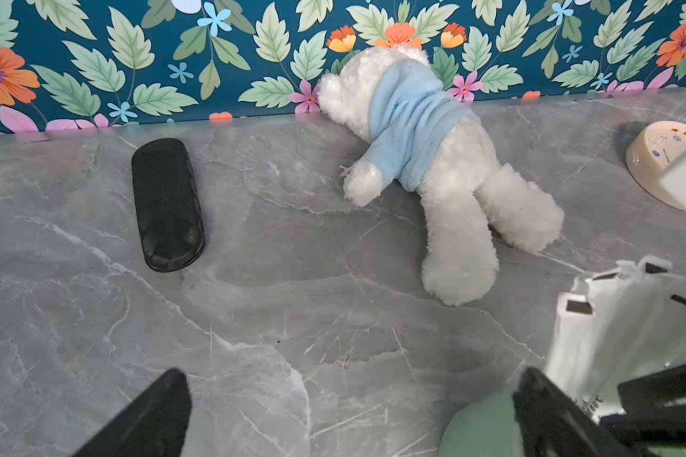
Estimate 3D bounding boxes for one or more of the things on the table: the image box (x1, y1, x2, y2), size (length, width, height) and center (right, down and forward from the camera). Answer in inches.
white teddy bear: [317, 45, 564, 305]; [11.2, 6.6, 4.9]; [3.5, -2.8, 15.5] in

